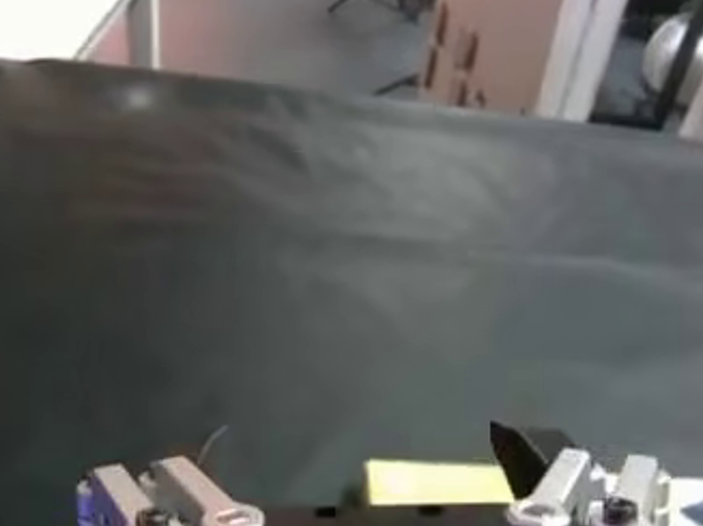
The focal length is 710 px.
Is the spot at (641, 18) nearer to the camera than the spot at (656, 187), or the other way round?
The spot at (656, 187), I think.
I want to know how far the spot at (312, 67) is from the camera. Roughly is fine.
Somewhere near 284 cm.
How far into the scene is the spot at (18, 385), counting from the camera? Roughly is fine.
Roughly 31 cm.
